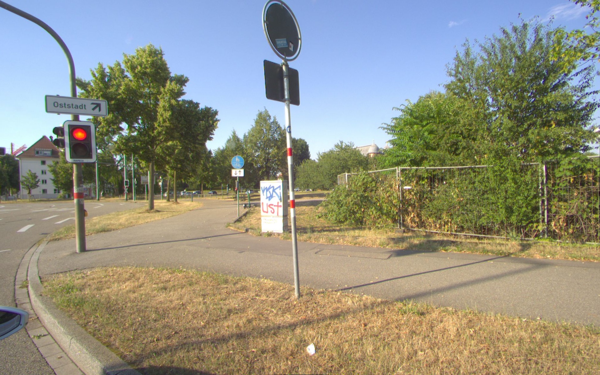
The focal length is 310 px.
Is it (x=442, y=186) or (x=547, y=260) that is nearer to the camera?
(x=547, y=260)

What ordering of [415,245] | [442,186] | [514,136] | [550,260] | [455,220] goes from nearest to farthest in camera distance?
[550,260] → [415,245] → [514,136] → [455,220] → [442,186]

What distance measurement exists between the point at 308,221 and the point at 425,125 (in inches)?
223

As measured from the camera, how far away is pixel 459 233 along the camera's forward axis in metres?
9.29

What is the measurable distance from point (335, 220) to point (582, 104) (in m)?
7.51

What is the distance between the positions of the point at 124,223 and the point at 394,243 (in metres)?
11.5

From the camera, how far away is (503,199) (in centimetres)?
750

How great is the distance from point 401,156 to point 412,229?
8.50 feet

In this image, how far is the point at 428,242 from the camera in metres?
6.75

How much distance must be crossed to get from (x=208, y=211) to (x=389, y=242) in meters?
13.9

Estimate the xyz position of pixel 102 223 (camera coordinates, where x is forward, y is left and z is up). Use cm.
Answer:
(1354, 874, -127)

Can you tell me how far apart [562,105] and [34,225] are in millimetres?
19769

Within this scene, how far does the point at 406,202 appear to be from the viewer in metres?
9.28

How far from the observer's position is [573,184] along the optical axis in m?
7.53

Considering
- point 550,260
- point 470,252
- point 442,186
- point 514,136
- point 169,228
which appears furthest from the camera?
point 169,228

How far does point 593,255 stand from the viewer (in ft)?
17.7

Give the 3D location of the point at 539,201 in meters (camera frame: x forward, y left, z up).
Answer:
(7.23, -5.63, -0.19)

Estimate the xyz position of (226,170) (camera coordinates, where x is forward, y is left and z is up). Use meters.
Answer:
(39.94, 9.68, 2.87)

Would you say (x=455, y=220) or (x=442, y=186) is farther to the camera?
(x=442, y=186)

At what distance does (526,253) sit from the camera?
19.1 feet

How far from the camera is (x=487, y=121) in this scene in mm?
7837

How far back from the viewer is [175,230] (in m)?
10.8

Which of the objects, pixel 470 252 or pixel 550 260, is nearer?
pixel 550 260
